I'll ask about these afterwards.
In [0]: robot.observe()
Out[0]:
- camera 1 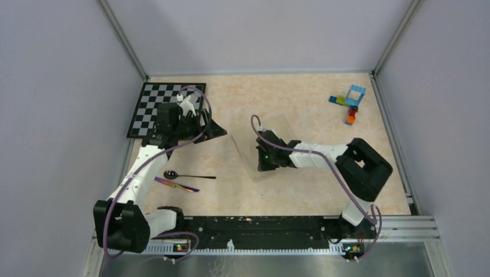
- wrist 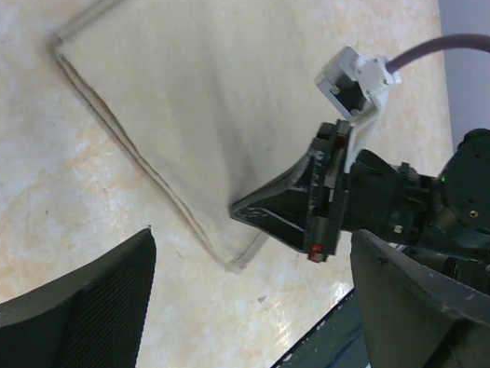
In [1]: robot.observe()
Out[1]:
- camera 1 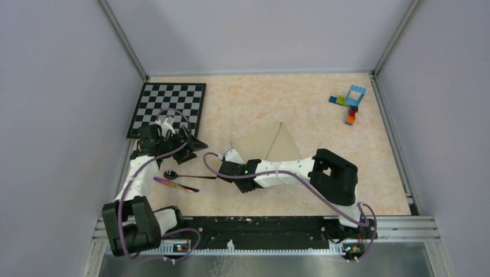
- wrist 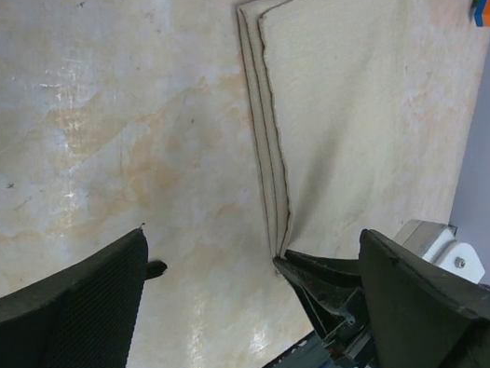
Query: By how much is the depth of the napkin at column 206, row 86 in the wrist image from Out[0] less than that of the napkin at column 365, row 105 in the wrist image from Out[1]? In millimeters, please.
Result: 67
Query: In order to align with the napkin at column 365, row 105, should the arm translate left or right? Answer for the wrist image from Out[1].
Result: right
